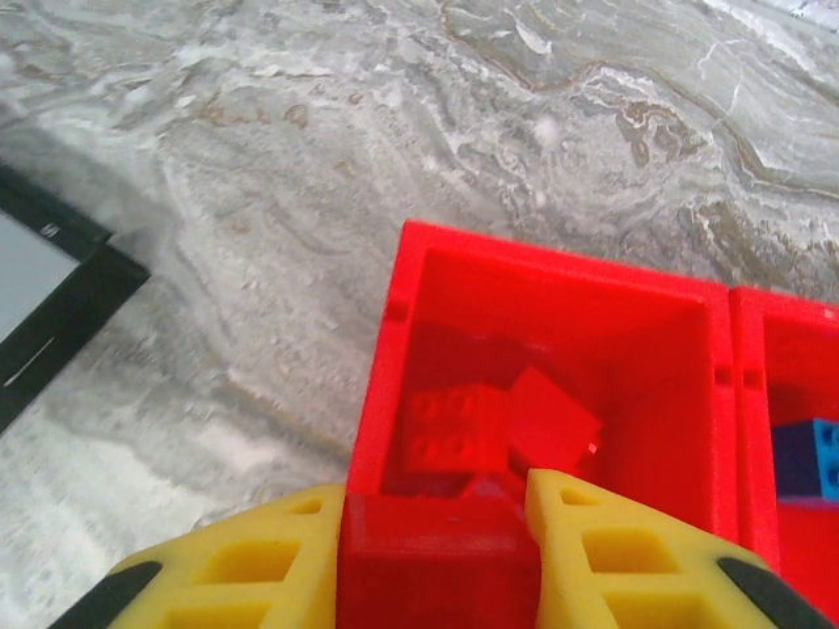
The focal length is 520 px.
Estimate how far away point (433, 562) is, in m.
0.07
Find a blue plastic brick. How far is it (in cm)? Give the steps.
Pixel: (805, 446)
Endpoints: (805, 422), (805, 495)
Span in pixels = 495 - 422 = 73 px
Actual span: about 3.0 cm
Distance from the camera = focal length * actual span / span in pixels = 520 * 3.0 / 73 = 21.4 cm
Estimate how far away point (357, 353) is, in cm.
24.2
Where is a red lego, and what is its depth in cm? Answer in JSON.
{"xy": [424, 562], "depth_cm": 6.7}
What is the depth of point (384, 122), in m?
0.29
